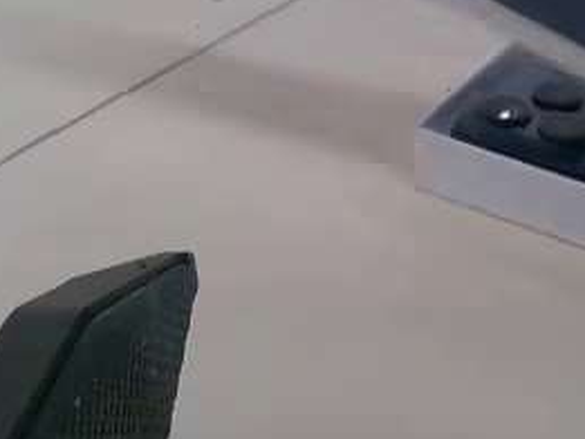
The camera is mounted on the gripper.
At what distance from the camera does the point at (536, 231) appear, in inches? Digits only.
9.5
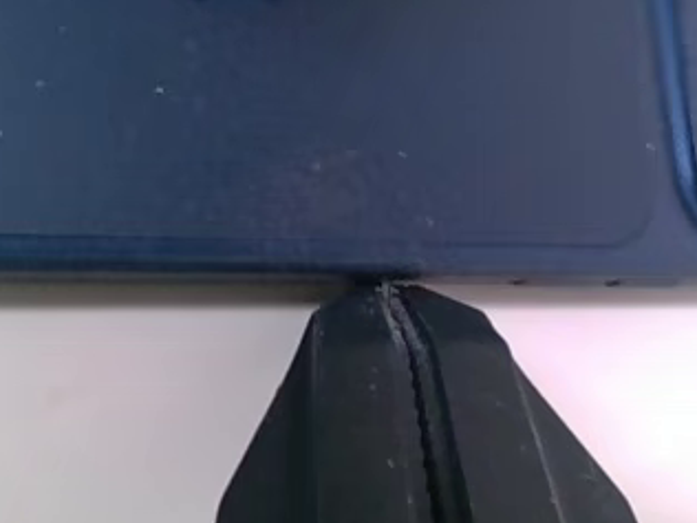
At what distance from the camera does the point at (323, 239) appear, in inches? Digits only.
3.7
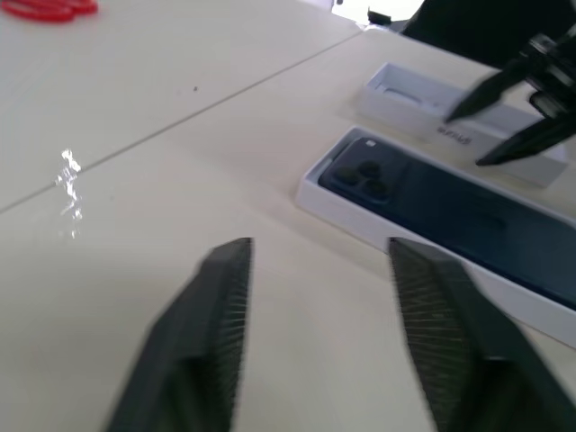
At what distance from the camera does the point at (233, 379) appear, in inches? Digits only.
2.8
